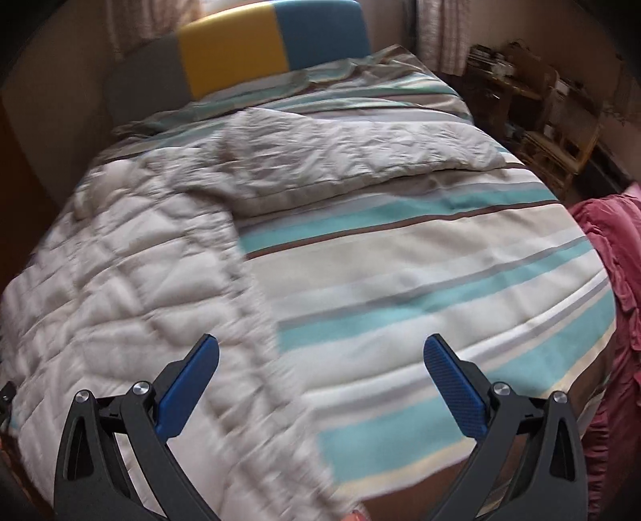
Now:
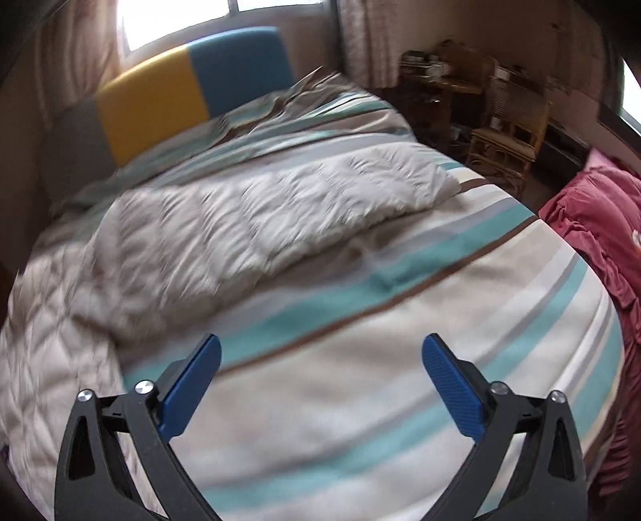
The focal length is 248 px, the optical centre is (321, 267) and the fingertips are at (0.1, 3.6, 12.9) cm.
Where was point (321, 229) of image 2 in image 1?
[414, 162]
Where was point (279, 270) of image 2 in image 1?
[384, 180]
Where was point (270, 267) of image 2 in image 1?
[381, 176]
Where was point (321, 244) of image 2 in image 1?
[415, 171]
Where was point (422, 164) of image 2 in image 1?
[481, 141]
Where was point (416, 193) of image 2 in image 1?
[474, 158]
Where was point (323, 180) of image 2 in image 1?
[412, 134]
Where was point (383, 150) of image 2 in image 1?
[452, 126]
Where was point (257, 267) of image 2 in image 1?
[371, 174]
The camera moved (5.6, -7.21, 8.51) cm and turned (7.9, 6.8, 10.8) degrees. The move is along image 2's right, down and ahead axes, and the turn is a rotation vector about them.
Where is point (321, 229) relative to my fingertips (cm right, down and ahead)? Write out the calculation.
Match in image 1: (414, 162)
Lens distortion: too large to triangulate
Estimated depth ≈ 20.9 cm
Right of the camera = (x - centre x) * depth / focal length = (321 - 321) * 20.9 / 248 = 0.0 cm
Down from the camera = (y - centre y) * depth / focal length = (229 - 267) * 20.9 / 248 = -3.2 cm
Offset = (right, down, depth) - fingertips = (0.0, -3.2, 20.9) - (0.1, 3.6, 12.9) = (-0.1, -6.8, 8.0) cm
Would closing now pinch that exact spot? no
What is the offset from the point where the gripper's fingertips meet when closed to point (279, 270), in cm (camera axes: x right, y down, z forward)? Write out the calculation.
Match in image 1: (384, 180)
Lens distortion: small
Corrected for the turn = (384, 180) rotated by (-7.9, -6.8, -10.8) degrees = (339, 211)
Parallax in x = 339 - 279 = 60 px
Pixels from centre = 339 - 321 = 18 px
Depth = (focal length * move right - pixels from centre * move ahead) / parallax = (248 * 5.6 - 18 * 8.51) / 60 = (1388.8 - 153.18) / 60 = 1235.62 / 60 = 20.6 cm
Right of the camera = (x - centre x) * depth / focal length = (279 - 321) * 20.6 / 248 = -3.5 cm
Down from the camera = (y - centre y) * depth / focal length = (270 - 267) * 20.6 / 248 = 0.2 cm
Offset = (right, down, depth) - fingertips = (-3.5, 0.2, 20.6) - (0.1, 3.6, 12.9) = (-3.6, -3.4, 7.7) cm
Would closing now pinch that exact spot? no
